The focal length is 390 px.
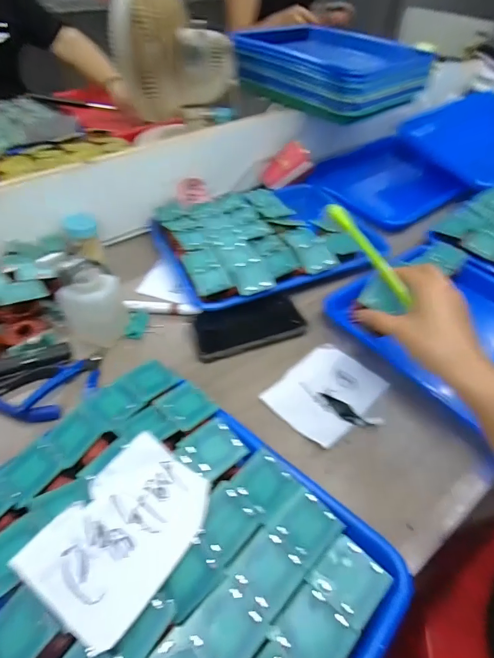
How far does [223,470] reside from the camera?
1.123 feet

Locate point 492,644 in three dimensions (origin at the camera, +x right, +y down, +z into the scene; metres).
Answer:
(0.304, 0.392, 0.488)

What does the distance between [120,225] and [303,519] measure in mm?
660

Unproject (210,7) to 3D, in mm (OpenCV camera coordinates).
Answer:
(-142, -1244, 1519)

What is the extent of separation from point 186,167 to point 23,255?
37.2cm

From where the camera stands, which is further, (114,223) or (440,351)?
(114,223)

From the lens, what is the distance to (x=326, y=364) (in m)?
0.491

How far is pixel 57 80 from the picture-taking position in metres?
1.154

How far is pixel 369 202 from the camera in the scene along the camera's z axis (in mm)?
880

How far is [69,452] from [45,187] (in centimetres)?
50.2

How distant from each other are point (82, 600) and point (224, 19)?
1.900m

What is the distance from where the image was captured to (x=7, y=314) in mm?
498

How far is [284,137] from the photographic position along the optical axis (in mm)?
787

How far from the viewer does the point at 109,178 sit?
0.726 m

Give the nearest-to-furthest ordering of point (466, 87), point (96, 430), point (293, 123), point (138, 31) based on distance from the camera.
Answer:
point (96, 430)
point (138, 31)
point (293, 123)
point (466, 87)

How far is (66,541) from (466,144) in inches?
41.26

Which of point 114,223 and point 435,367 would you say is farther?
point 114,223

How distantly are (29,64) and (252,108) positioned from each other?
69.9 cm

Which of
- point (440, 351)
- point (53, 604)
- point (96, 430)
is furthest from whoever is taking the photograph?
point (96, 430)

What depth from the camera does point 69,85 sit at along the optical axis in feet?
3.670

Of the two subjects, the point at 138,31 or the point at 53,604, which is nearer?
the point at 53,604

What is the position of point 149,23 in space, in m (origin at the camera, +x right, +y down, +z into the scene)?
(-0.171, -0.539, 0.694)

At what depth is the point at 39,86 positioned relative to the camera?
1133mm
